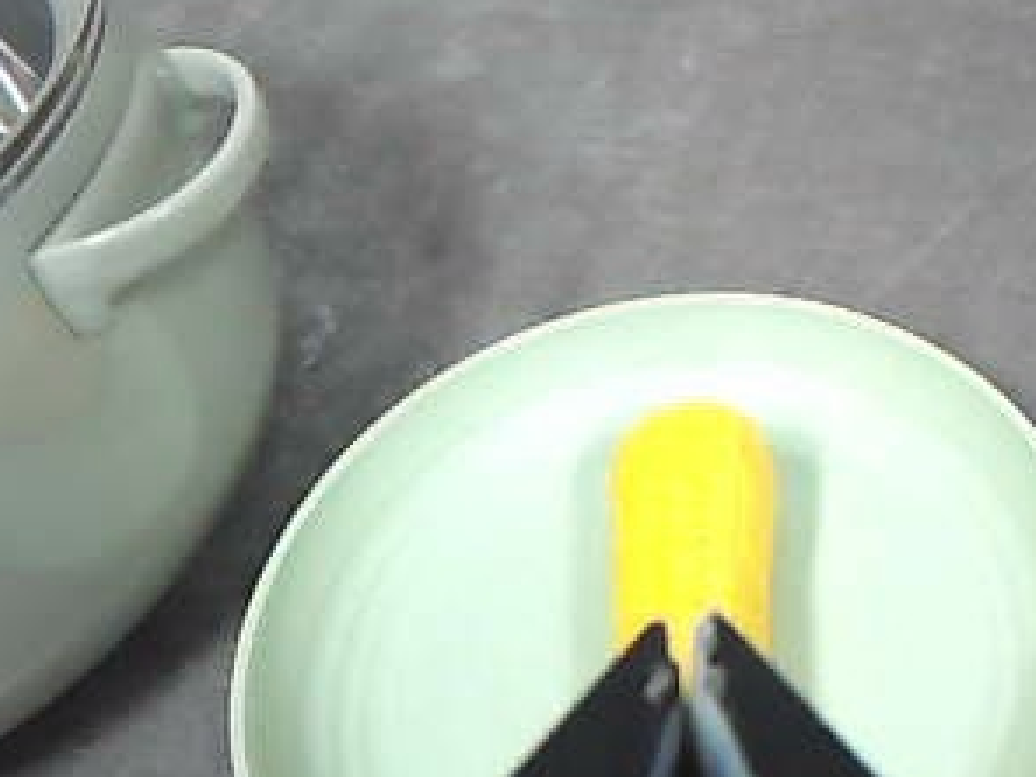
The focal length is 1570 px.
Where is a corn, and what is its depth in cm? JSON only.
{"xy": [698, 509], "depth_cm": 36.0}
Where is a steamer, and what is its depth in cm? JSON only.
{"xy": [68, 428], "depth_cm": 34.7}
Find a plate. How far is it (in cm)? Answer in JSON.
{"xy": [943, 575], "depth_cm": 37.9}
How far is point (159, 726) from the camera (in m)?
0.393
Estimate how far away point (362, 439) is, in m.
0.411
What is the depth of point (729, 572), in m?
0.350
